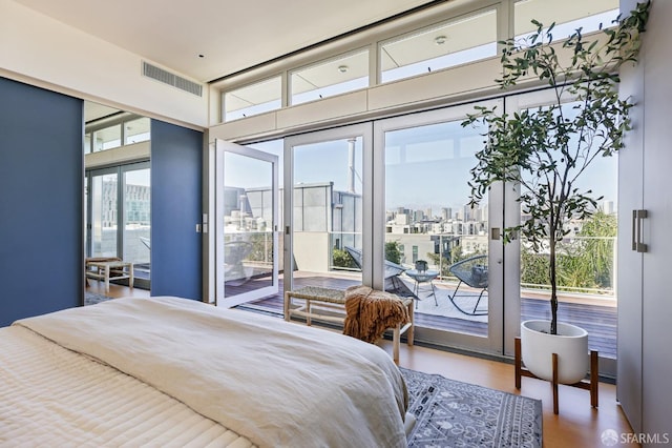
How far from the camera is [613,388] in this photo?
220cm

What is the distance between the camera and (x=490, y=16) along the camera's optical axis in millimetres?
2711

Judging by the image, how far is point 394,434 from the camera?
114cm

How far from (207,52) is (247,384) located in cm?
360

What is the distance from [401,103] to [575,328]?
7.14ft

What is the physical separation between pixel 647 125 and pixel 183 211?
4311 mm

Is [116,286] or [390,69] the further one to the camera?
[116,286]

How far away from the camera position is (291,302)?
3.87 meters

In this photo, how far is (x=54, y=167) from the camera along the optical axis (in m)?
3.00

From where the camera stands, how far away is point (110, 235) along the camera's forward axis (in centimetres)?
485

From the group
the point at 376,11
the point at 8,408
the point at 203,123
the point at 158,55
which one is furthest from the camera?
the point at 203,123

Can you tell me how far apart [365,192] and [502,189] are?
1.24 m

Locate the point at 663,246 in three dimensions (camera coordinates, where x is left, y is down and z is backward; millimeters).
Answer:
(-1428, 99, -1427)

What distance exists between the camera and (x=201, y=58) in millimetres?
3639

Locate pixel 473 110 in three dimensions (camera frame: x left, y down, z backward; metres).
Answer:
(-1.16, -0.95, -2.76)

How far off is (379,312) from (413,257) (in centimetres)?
73

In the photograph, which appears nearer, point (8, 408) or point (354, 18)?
point (8, 408)

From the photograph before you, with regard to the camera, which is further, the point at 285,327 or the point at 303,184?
the point at 303,184

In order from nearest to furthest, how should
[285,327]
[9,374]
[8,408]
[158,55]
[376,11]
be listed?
[8,408], [9,374], [285,327], [376,11], [158,55]

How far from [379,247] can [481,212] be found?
3.23 feet

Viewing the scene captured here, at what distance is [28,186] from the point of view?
285 centimetres

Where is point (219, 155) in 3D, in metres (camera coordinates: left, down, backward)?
(1.41, -0.83, -3.96)

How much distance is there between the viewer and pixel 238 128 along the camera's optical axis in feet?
13.4
